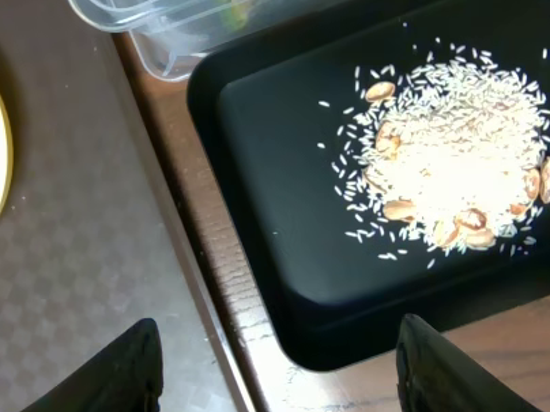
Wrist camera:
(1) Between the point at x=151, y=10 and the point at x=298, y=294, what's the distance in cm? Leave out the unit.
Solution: 18.7
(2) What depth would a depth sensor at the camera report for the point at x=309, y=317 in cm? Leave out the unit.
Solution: 28.7
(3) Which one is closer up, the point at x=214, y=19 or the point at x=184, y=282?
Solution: point at x=214, y=19
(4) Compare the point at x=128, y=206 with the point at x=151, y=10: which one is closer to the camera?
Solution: point at x=151, y=10
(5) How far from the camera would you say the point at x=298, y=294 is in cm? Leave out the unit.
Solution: 28.5
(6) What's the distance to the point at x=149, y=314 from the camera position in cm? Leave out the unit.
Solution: 28.8
